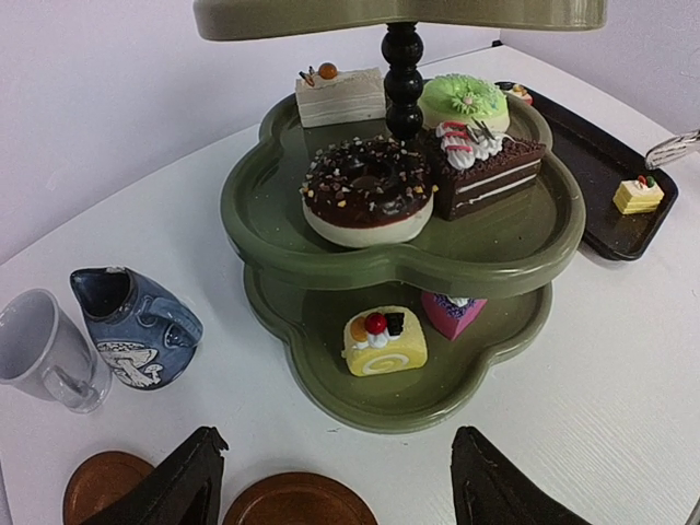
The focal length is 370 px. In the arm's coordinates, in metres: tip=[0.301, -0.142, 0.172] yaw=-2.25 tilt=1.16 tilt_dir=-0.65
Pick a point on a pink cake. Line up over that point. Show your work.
Pink cake: pixel (451, 316)
Spot straight below the gripper: (354, 494)
Error right in the image: about 0.077 m
Error up in the image: about 0.124 m
Image right, in the arm's axes = (cos(yaw), sin(yaw)) = (cos(-2.25), sin(-2.25)) = (-0.628, -0.778)
Image up, in the arm's axes = (-sin(yaw), cos(yaw)) = (0.778, -0.628)
Move = error right * image right + error up * image up = 0.077 * (-0.628, -0.778) + 0.124 * (0.778, -0.628) = (0.048, -0.138) m
Target = tip + move = (0.301, -0.142) + (0.048, -0.138) = (0.349, -0.280) m
Length of the move = sqrt(0.048^2 + (-0.138)^2) = 0.146 m
Lined up to begin with (within 0.02 m)? 0.146 >= 0.02, so no
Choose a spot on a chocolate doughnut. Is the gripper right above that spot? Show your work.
Chocolate doughnut: pixel (368, 188)
Spot straight below the gripper: (354, 494)
Error right in the image: about 0.013 m
Error up in the image: about 0.117 m
Image right, in the arm's axes = (cos(yaw), sin(yaw)) = (cos(-2.25), sin(-2.25)) = (-0.628, -0.778)
Image up, in the arm's axes = (-sin(yaw), cos(yaw)) = (0.778, -0.628)
Move = error right * image right + error up * image up = 0.013 * (-0.628, -0.778) + 0.117 * (0.778, -0.628) = (0.083, -0.084) m
Target = tip + move = (0.301, -0.142) + (0.083, -0.084) = (0.384, -0.226) m
Length of the move = sqrt(0.083^2 + (-0.084)^2) = 0.118 m
Lined up (within 0.02 m)? 0.118 >= 0.02, so no
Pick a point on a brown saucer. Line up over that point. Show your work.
Brown saucer: pixel (292, 498)
Spot straight below the gripper: (354, 494)
Error right in the image: about -0.042 m
Error up in the image: about -0.004 m
Image right, in the arm's axes = (cos(yaw), sin(yaw)) = (cos(-2.25), sin(-2.25)) = (-0.628, -0.778)
Image up, in the arm's axes = (-sin(yaw), cos(yaw)) = (0.778, -0.628)
Move = error right * image right + error up * image up = -0.042 * (-0.628, -0.778) + (-0.004) * (0.778, -0.628) = (0.023, 0.035) m
Target = tip + move = (0.301, -0.142) + (0.023, 0.035) = (0.324, -0.107) m
Length of the move = sqrt(0.023^2 + 0.035^2) = 0.042 m
Lined up to begin with (within 0.02 m)? 0.042 >= 0.02, so no
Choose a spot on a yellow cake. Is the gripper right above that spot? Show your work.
Yellow cake: pixel (385, 339)
Spot straight below the gripper: (354, 494)
Error right in the image: about 0.024 m
Error up in the image: about 0.096 m
Image right, in the arm's axes = (cos(yaw), sin(yaw)) = (cos(-2.25), sin(-2.25)) = (-0.628, -0.778)
Image up, in the arm's axes = (-sin(yaw), cos(yaw)) = (0.778, -0.628)
Move = error right * image right + error up * image up = 0.024 * (-0.628, -0.778) + 0.096 * (0.778, -0.628) = (0.060, -0.079) m
Target = tip + move = (0.301, -0.142) + (0.060, -0.079) = (0.361, -0.221) m
Length of the move = sqrt(0.060^2 + (-0.079)^2) = 0.099 m
Lined up (within 0.02 m)? 0.099 >= 0.02, so no
